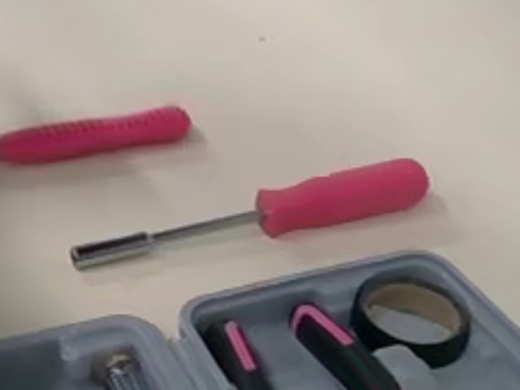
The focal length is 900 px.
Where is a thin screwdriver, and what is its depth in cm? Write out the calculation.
Location: (390, 184)
Endpoints: (72, 259), (426, 177)
Size in pixels = √((426 − 72)² + (259 − 177)²) = 363 px
Actual size ≈ 16.3 cm
Depth = focal length × actual size / size in pixels = 900 × 16.3 / 363 = 40.4 cm
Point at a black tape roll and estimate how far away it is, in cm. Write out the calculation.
Location: (395, 292)
Endpoints: (357, 301), (468, 336)
Size in pixels = √((468 − 357)² + (336 − 301)²) = 116 px
Actual size ≈ 4.1 cm
Depth = focal length × actual size / size in pixels = 900 × 4.1 / 116 = 31.8 cm
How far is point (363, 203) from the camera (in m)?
0.394
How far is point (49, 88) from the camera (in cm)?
48.7
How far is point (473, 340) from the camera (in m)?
0.326
